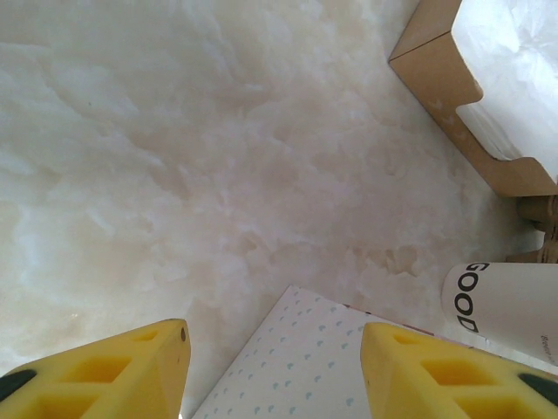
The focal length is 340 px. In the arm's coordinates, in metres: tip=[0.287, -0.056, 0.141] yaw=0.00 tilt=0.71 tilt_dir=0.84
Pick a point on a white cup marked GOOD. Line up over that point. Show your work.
White cup marked GOOD: pixel (510, 305)
Spot straight below the gripper: (167, 279)
Gap right in the picture ≈ 0.247 m
Gap up in the picture ≈ -0.028 m
Picture right, in the arm's axes = (cos(yaw), sin(yaw)) = (cos(0.00), sin(0.00)) = (1.000, 0.000)
Picture up, in the arm's axes = (-sin(yaw), cos(yaw)) = (0.000, 1.000)
Move = gap right · picture right + gap up · picture up = 0.247 · (1.000, 0.000) + (-0.028) · (0.000, 1.000) = (0.247, -0.028) m
New position = tip + move = (0.287, -0.056) + (0.247, -0.028) = (0.534, -0.084) m
Distance to move = √(0.247² + (-0.028)²) = 0.249 m
Lined up before the move (within 0.02 m)? 0.249 ≥ 0.02, so no
